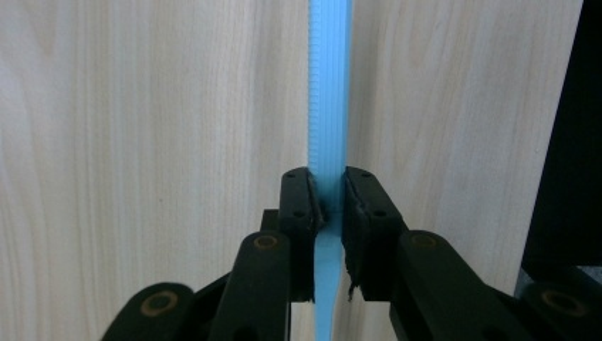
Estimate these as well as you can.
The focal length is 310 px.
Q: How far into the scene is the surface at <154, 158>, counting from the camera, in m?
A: 0.156 m
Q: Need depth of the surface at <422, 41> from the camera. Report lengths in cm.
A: 13.9 cm
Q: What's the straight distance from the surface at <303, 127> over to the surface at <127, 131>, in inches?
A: 3.5 in
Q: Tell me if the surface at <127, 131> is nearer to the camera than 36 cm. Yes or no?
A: yes
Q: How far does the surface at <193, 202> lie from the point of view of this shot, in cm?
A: 16.0 cm
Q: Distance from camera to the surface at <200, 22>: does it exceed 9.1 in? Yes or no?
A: no
